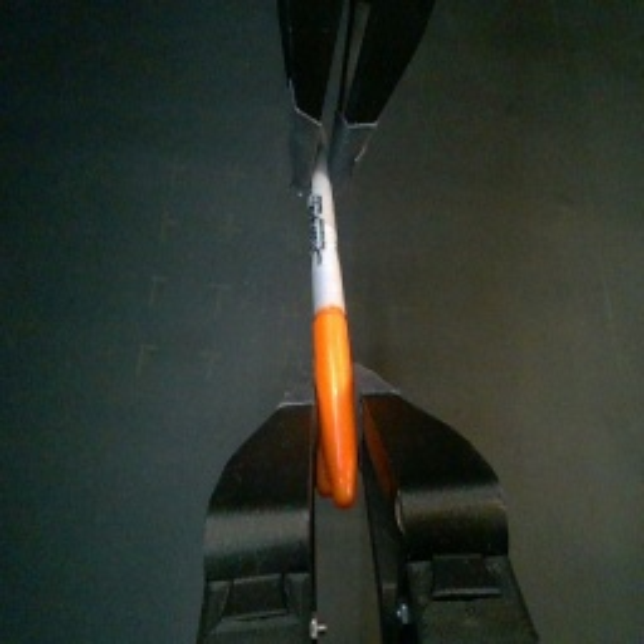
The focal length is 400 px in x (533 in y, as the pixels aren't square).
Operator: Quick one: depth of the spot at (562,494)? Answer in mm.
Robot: Approx. 273 mm
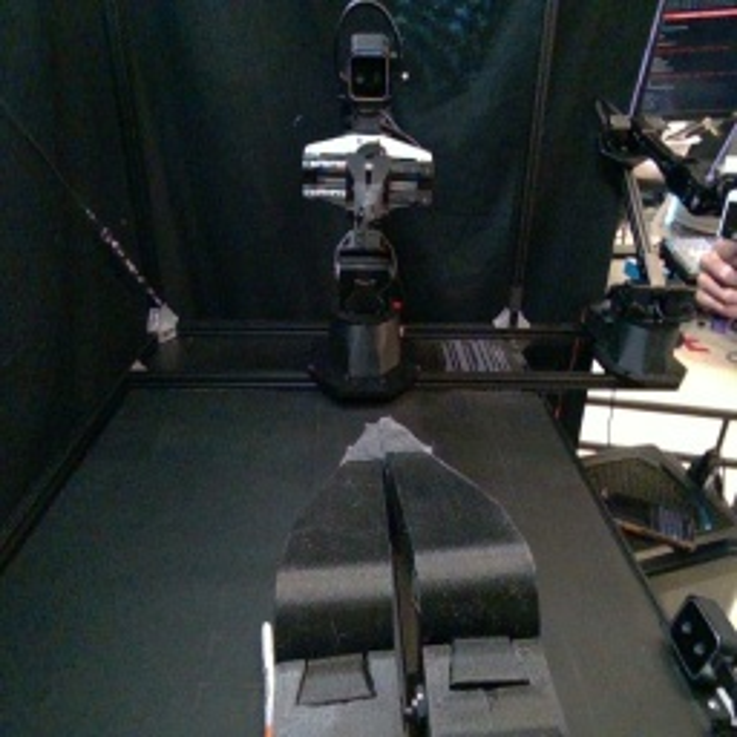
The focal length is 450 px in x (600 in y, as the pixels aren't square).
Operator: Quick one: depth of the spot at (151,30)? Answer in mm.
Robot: Approx. 811 mm
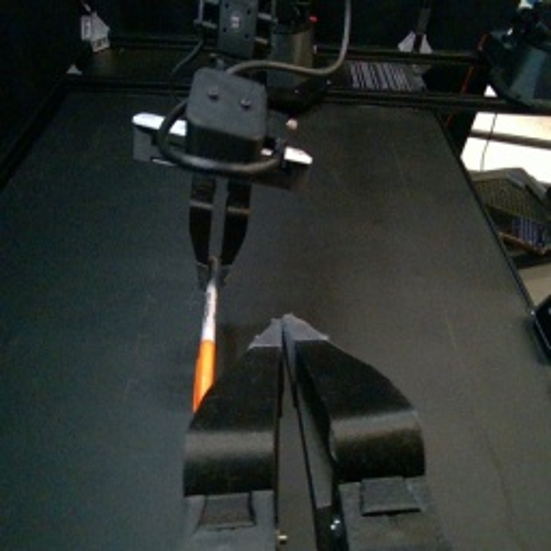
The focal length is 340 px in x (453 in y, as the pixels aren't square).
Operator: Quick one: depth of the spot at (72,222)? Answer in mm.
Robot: Approx. 458 mm
